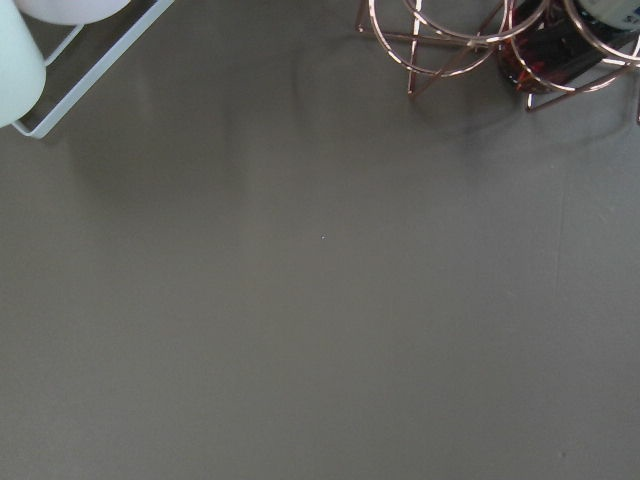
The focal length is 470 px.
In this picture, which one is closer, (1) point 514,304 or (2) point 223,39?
(2) point 223,39

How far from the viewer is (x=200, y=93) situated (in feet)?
1.085

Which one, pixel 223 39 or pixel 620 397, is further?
pixel 620 397

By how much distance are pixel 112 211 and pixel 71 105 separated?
3.11 inches

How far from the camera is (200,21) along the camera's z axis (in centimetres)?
32.8

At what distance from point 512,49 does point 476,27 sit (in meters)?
0.046

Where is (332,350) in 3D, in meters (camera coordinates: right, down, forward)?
(0.009, 0.081, 0.350)

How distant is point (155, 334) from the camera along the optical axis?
0.340m

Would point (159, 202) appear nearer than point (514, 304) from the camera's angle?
Yes

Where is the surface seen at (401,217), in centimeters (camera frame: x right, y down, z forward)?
(6.0, -1.9, 34.6)

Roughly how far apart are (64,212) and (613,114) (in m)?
0.412

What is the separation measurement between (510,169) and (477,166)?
0.026 metres

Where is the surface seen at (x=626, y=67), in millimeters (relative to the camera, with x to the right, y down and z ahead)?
(224, -128, 338)

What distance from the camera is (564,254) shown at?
356mm

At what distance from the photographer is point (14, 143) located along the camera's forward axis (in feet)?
1.066

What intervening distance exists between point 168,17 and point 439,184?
228mm

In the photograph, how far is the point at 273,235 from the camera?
34.1 centimetres

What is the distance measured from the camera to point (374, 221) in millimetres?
345

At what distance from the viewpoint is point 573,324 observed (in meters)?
0.361

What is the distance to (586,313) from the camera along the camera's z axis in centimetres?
36.1

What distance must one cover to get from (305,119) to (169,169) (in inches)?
4.09
